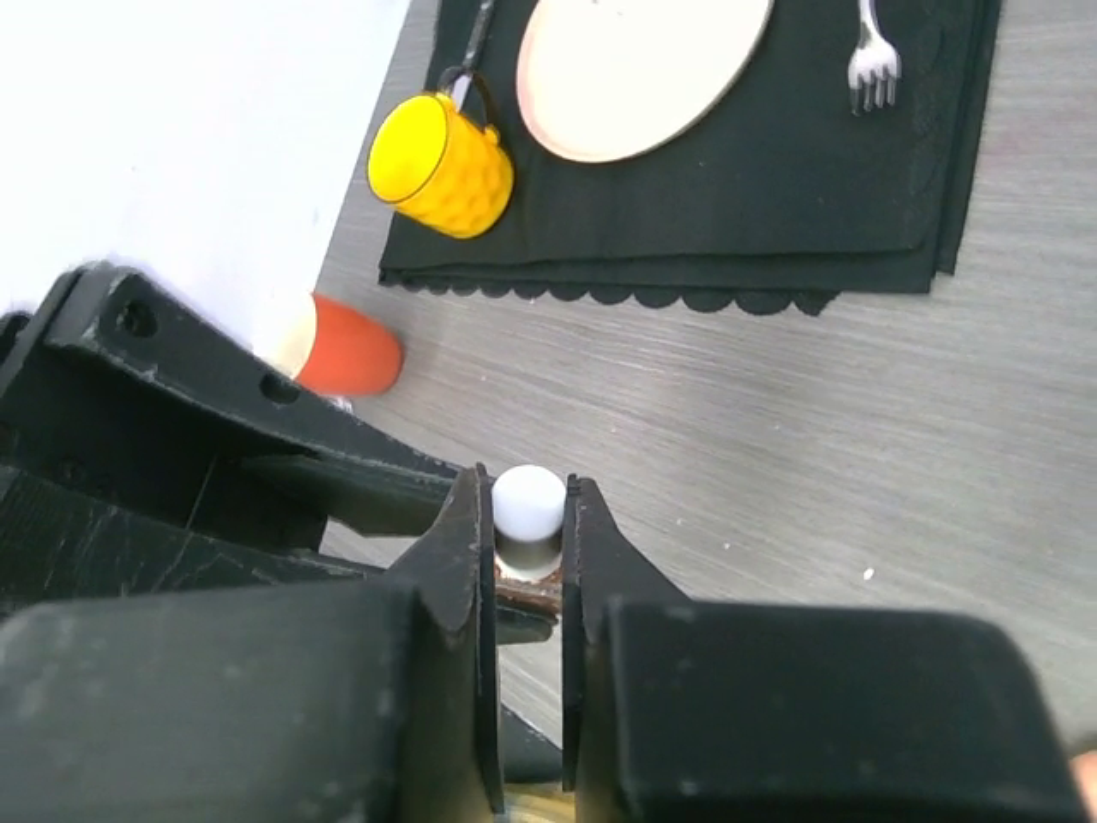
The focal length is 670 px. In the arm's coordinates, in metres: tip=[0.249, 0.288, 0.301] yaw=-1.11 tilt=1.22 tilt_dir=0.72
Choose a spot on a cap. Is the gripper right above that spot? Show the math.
Cap: pixel (527, 499)
Spot straight below the gripper: (838, 550)
Gap right in the image ≈ 0.011 m, after correcting for the viewing angle (in raw pixels, the point is left of the landing spot)
Gap up in the image ≈ -0.004 m
Image right, in the arm's axes = (cos(yaw), sin(yaw)) = (cos(-1.11), sin(-1.11)) = (0.445, -0.896)
Image up, in the arm's axes = (-sin(yaw), cos(yaw)) = (0.896, 0.445)
Move = gap right × image right + gap up × image up = 0.011 × (0.445, -0.896) + (-0.004) × (0.896, 0.445) = (0.001, -0.012) m
Goal = tip + move = (0.249, 0.288) + (0.001, -0.012) = (0.250, 0.276) m
Length of the move = √(0.001² + (-0.012)²) = 0.012 m
Lined up (within 0.02 m)? 0.012 < 0.02, so yes
